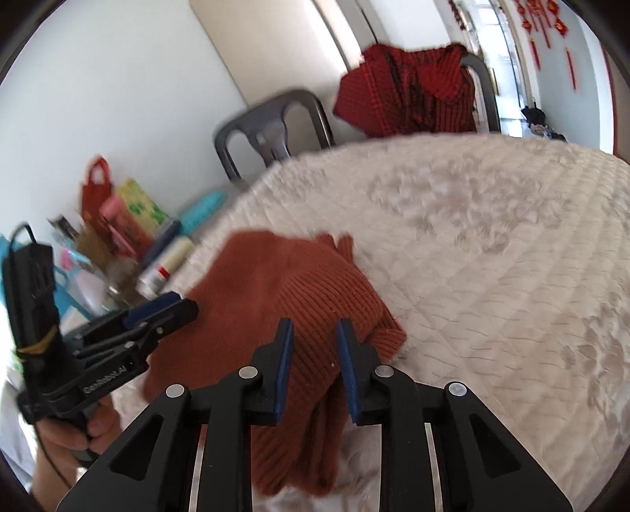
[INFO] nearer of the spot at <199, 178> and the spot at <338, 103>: spot at <338, 103>
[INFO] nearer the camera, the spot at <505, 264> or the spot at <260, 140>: spot at <505, 264>
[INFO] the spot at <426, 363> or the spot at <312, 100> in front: spot at <426, 363>
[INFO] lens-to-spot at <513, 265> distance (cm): 13
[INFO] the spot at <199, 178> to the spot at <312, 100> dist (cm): 46
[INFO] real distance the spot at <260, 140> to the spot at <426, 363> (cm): 70
